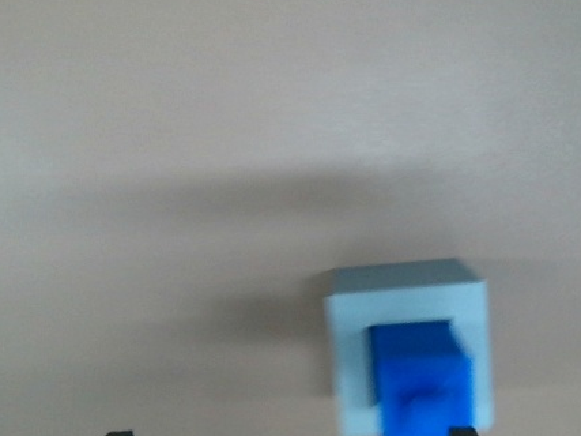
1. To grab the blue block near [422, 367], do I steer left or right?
right
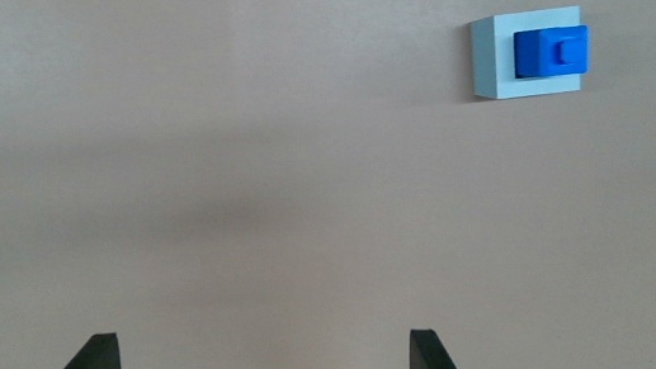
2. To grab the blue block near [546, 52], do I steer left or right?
right
